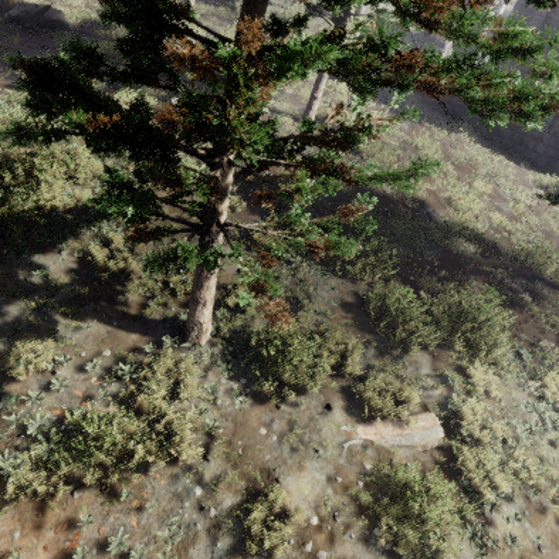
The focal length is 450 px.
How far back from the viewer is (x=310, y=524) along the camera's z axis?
19.7 ft

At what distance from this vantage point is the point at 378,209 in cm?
1257

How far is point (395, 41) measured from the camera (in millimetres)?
5226

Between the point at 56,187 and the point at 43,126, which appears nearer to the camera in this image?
the point at 43,126

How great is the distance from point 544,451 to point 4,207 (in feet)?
34.3

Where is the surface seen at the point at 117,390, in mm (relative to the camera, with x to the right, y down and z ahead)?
(-2257, 1554, 6919)

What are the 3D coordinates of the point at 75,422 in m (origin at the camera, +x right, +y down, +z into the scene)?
(-2.57, 1.81, 6.35)

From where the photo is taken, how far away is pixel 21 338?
7077mm

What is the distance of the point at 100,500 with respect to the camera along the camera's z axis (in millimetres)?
5882

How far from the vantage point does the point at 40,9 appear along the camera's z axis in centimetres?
1584

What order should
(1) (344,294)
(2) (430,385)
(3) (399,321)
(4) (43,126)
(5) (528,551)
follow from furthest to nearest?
1. (1) (344,294)
2. (3) (399,321)
3. (2) (430,385)
4. (5) (528,551)
5. (4) (43,126)

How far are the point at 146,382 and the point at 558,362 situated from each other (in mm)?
8510

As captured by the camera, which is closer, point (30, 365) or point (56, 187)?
point (30, 365)

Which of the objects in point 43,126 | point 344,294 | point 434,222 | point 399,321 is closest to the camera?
point 43,126

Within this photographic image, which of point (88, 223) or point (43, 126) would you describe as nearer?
point (43, 126)

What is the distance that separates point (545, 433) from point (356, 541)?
14.6ft

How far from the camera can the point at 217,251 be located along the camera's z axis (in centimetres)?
555

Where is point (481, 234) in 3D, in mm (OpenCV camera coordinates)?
(6006, -1331, 12743)

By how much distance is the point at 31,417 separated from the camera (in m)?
6.23

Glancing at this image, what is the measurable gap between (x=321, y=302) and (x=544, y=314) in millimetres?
5916

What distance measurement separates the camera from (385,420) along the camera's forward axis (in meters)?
7.40

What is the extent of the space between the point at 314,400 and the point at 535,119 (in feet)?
16.8

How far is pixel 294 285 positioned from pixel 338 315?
41.6 inches
